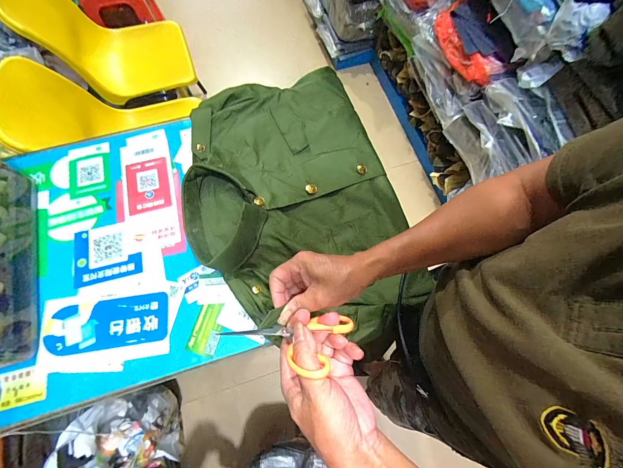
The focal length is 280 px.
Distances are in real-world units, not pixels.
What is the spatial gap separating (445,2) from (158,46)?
1.236 meters

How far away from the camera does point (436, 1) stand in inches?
42.96

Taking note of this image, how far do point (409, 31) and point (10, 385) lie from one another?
1624 mm

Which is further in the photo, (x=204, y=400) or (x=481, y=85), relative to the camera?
(x=204, y=400)

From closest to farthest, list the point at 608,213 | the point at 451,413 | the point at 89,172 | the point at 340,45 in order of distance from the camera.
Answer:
the point at 608,213 → the point at 451,413 → the point at 89,172 → the point at 340,45

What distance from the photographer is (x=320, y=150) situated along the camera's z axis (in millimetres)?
580

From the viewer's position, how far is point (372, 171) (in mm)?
564

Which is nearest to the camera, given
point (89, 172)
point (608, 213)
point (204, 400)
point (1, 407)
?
point (608, 213)

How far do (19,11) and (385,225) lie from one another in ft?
5.096

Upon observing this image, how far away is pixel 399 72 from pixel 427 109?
326 millimetres

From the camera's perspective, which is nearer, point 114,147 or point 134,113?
point 114,147

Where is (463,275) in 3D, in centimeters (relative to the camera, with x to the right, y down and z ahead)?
(19.0, 5.2, 34.9)

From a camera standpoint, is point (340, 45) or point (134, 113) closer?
point (134, 113)

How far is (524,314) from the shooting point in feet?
0.803

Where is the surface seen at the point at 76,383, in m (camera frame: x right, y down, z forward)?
(-0.376, 0.239, 0.442)

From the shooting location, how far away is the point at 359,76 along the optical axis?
1.785 meters

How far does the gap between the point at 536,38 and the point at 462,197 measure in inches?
33.61

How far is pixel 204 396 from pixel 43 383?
0.848 meters

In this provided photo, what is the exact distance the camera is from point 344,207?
0.539m

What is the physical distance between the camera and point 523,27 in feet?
2.765

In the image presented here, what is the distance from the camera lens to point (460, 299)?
1.086 feet

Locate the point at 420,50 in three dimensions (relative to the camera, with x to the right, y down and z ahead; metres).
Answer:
(0.462, -0.777, 1.192)

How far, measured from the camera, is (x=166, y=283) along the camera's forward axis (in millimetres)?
499
